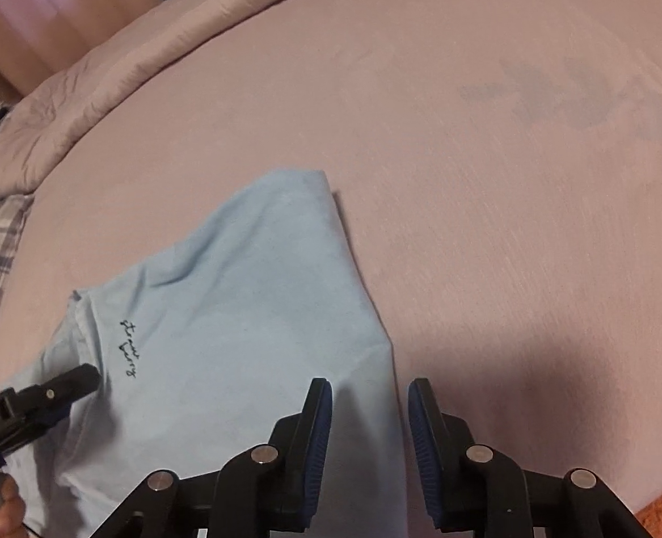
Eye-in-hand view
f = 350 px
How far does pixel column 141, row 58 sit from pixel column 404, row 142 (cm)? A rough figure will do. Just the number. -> 58
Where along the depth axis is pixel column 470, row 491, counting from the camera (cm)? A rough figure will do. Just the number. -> 6
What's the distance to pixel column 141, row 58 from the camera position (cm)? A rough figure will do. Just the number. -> 48
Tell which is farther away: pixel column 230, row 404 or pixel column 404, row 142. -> pixel column 404, row 142
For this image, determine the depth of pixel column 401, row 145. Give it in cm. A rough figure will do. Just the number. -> 18
